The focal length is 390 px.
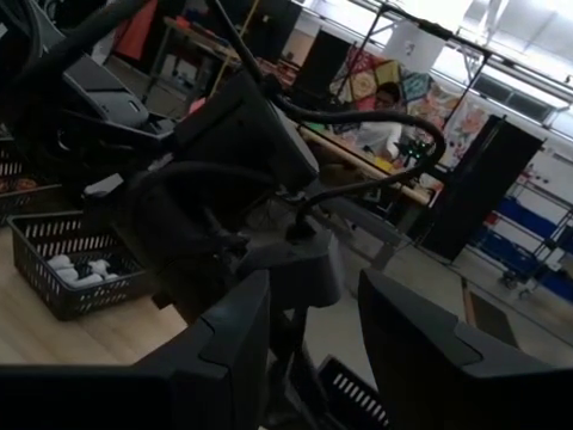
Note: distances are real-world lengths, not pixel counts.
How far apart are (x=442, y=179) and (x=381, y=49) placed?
1.585m

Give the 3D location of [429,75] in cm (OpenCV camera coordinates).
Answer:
(149.0, -145.5, 407.6)

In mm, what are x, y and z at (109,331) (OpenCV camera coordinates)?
(-171, 112, 366)

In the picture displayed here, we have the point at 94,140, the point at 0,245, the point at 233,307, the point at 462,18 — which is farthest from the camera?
the point at 462,18

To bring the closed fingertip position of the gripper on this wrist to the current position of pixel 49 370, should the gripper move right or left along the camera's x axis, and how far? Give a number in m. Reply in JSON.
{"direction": "left", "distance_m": 0.029}

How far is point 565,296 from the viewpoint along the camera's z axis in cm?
478.7

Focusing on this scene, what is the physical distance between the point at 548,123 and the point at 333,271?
5440mm

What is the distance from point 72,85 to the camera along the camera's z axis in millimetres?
204

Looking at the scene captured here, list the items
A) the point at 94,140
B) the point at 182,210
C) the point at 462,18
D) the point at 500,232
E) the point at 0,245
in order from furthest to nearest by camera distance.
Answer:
the point at 500,232 > the point at 462,18 > the point at 0,245 > the point at 182,210 > the point at 94,140

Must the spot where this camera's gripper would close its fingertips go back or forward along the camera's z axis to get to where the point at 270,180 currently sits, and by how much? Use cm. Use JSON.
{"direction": "forward", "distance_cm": 11.0}

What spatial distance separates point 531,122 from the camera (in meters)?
4.557

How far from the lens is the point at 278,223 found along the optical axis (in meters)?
2.997

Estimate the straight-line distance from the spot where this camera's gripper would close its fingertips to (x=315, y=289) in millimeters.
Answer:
127

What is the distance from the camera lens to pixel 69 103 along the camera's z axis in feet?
0.673

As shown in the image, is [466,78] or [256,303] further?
[466,78]

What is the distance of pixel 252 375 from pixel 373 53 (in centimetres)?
464.5

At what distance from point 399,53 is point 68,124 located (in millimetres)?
4547

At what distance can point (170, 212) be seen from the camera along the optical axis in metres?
0.226

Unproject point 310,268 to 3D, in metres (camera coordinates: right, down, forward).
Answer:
(0.014, 0.031, 0.224)

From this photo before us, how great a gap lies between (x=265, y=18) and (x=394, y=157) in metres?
1.361

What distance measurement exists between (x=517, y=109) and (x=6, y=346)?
17.526ft

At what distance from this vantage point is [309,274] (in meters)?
0.227

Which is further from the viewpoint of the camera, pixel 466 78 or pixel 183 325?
pixel 466 78

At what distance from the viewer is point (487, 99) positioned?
440.4cm

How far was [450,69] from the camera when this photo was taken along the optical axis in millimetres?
4375

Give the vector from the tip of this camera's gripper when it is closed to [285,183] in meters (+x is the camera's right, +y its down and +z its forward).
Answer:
(-0.008, -0.037, 0.108)

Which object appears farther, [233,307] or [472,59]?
[472,59]
